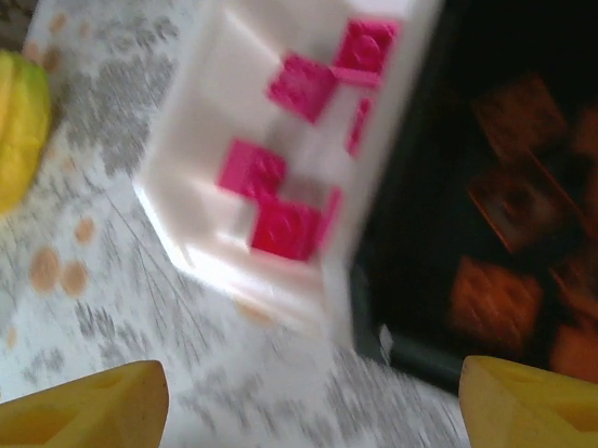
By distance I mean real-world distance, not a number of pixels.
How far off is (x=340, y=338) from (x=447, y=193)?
9.2 centimetres

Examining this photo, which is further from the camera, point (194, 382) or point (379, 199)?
point (194, 382)

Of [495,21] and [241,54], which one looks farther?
[241,54]

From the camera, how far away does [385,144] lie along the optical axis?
0.510 feet

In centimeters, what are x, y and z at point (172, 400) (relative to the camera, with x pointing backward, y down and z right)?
(-27.9, 11.6, -8.3)

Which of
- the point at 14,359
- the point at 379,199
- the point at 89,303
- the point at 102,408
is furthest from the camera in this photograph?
the point at 14,359

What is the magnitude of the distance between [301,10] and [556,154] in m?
0.144

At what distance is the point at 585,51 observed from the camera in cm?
17.7

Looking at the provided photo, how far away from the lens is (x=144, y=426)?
83 mm

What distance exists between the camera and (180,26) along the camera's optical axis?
0.332m

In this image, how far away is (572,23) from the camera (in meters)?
0.163

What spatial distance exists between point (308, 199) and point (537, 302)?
132 mm

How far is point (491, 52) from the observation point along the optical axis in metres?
0.194

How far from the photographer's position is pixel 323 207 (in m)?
0.247

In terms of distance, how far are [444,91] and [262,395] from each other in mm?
192

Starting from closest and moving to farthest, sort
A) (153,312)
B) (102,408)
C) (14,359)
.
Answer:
(102,408) → (153,312) → (14,359)

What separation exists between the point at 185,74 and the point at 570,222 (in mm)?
192

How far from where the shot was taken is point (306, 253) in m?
0.230

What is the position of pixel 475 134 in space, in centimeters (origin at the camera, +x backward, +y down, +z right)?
(-21.2, -4.6, 9.0)

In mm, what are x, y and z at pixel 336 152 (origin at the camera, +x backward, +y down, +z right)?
(-249, -42, 22)

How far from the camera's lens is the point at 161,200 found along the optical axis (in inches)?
8.61

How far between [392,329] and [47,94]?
353 mm

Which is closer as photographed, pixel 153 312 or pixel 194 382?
pixel 194 382
